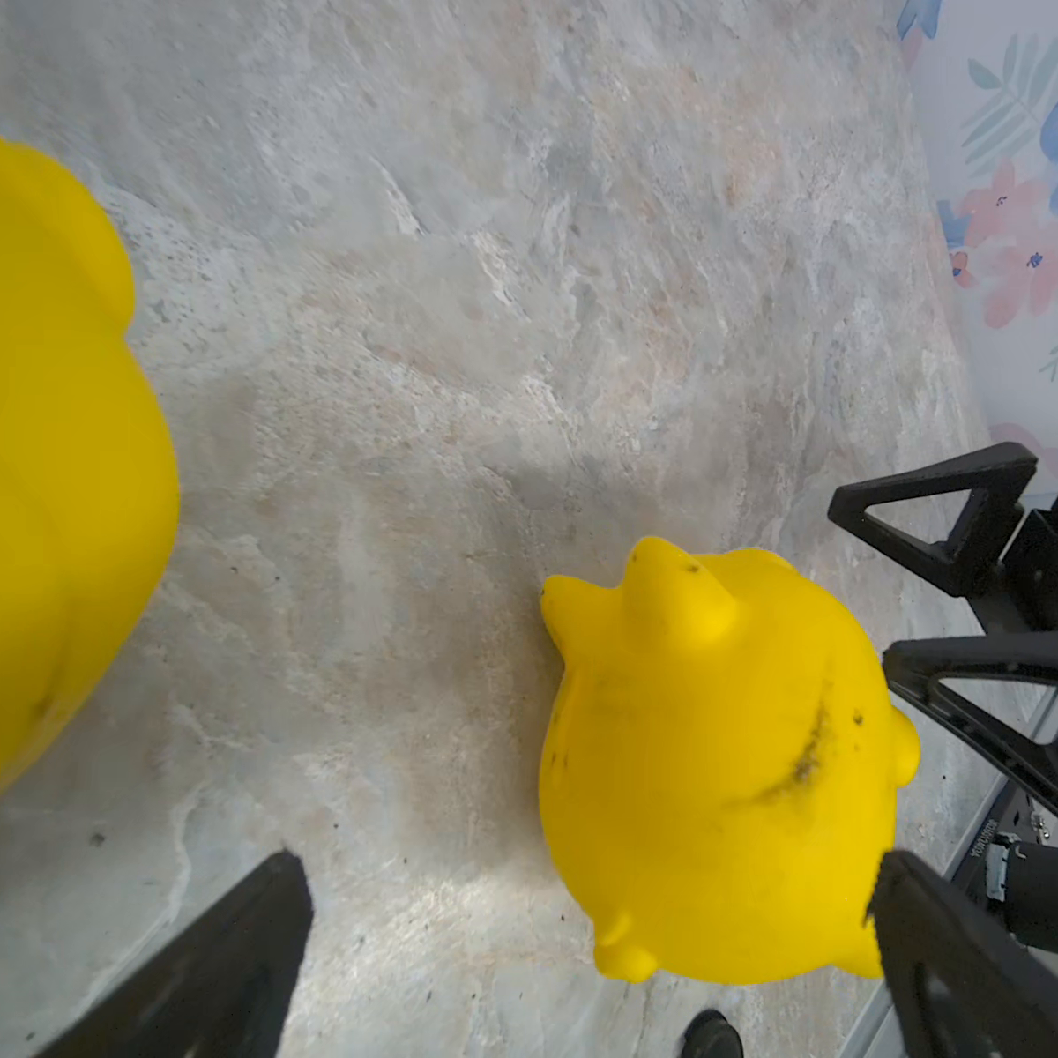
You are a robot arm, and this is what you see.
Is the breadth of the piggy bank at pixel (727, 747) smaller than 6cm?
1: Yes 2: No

2: No

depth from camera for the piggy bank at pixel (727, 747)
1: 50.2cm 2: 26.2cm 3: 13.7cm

3: 13.7cm

